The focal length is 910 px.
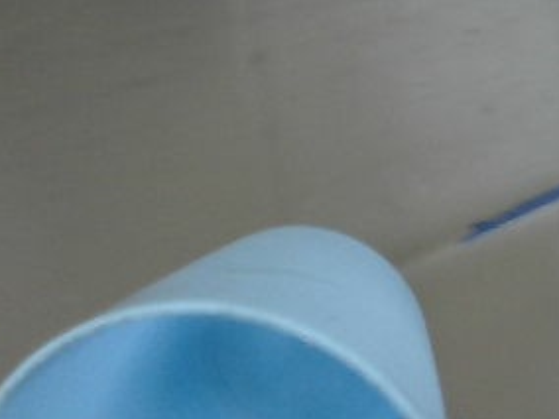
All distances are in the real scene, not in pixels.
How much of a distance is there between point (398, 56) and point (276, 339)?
0.33 metres

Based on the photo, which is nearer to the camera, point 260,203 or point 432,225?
point 260,203

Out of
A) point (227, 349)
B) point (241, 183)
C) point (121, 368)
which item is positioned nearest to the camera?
point (121, 368)

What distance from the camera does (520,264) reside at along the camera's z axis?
0.62 meters

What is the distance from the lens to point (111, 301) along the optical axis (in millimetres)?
453

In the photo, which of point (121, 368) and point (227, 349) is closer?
point (121, 368)

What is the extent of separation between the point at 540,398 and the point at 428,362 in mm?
547

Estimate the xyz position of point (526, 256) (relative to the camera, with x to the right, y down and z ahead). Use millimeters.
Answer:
(171, 33, 621)

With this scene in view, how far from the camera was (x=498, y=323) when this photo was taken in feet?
2.05

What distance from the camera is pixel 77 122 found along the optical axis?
417 mm

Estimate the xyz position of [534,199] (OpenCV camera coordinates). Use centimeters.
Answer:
(17.4, -0.6, 60.9)

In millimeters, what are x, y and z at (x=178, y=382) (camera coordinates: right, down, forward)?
(-21, 37, 202)

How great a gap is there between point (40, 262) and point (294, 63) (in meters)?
0.16

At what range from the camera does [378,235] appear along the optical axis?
537 millimetres

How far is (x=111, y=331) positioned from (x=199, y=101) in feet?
0.93

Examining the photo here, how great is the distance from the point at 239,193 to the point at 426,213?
0.14m

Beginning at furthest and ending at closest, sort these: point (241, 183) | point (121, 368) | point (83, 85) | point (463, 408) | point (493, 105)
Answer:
point (463, 408) > point (493, 105) > point (241, 183) > point (83, 85) > point (121, 368)

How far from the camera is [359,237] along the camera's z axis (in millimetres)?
530

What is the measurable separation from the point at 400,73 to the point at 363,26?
41 millimetres

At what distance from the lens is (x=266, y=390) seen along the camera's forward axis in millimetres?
214

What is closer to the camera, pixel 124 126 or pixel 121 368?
pixel 121 368

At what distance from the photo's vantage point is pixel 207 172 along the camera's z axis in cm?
46.1

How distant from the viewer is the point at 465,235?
58.0 centimetres
